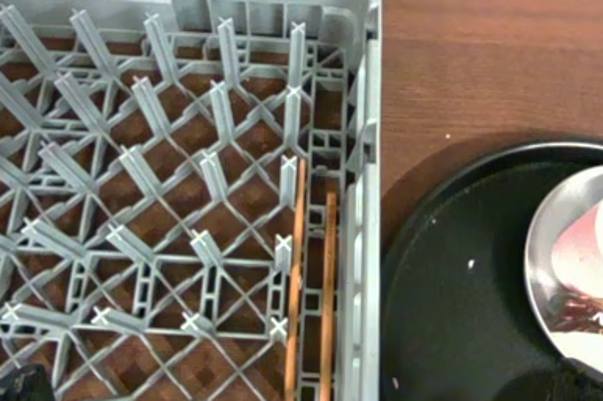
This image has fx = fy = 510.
- How far is the round black tray at x=469, y=356 from the end of the gripper fingers? Use cm. A rough figure will do. Digits only.
= 33
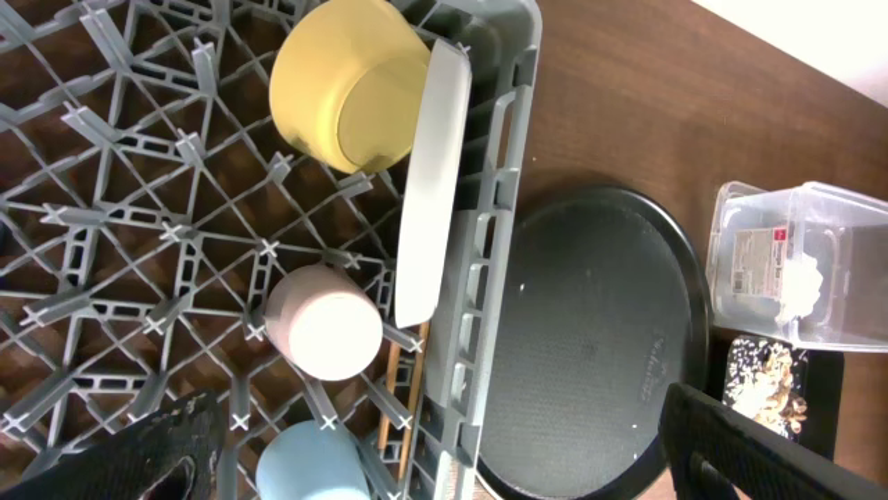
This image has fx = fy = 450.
- How far is the yellow bowl at x=350, y=68 from the end of the gripper fingers? Use cm. A rough figure will do. Digits only.
= 22
